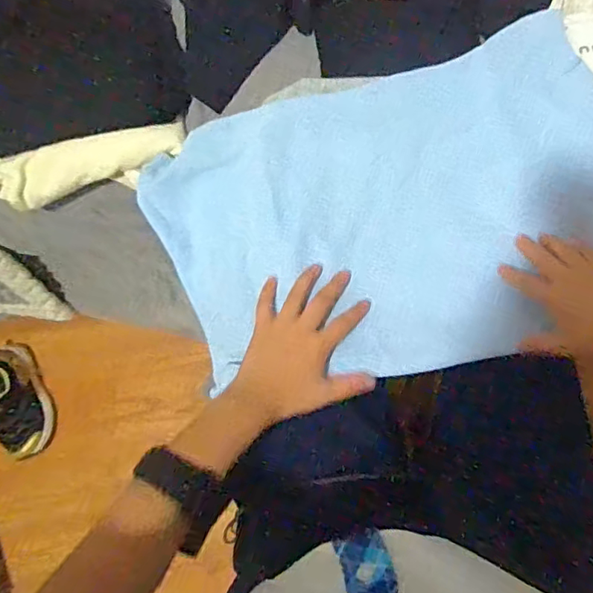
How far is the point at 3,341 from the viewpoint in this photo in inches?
42.73

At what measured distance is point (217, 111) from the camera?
58.6cm

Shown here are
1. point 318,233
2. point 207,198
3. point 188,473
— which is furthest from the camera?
point 207,198

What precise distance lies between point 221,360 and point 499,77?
1.265ft

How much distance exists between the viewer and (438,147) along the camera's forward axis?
0.473 metres

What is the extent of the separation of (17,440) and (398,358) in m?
0.791

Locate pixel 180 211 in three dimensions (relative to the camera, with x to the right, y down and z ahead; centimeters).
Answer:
(-11.1, -9.1, 55.9)

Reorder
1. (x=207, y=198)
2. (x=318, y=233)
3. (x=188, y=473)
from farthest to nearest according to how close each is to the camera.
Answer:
(x=207, y=198)
(x=318, y=233)
(x=188, y=473)

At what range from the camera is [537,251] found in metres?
0.429

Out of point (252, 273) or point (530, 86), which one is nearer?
point (530, 86)

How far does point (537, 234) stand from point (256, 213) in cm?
26.7

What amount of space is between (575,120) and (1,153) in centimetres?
58.8

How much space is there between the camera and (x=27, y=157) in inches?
24.12

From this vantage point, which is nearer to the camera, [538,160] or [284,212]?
[538,160]

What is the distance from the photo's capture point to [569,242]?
1.370 feet

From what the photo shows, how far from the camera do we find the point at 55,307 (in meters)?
0.913

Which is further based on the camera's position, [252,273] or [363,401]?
[252,273]

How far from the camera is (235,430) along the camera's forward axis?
0.431m

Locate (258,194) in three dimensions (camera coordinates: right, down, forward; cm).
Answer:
(-3.2, -10.4, 52.1)

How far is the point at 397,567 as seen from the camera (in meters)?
0.305

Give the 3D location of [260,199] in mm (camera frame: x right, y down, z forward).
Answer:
(-30, -99, 521)

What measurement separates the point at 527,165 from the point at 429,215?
0.100 meters

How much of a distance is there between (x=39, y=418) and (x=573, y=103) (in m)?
0.978
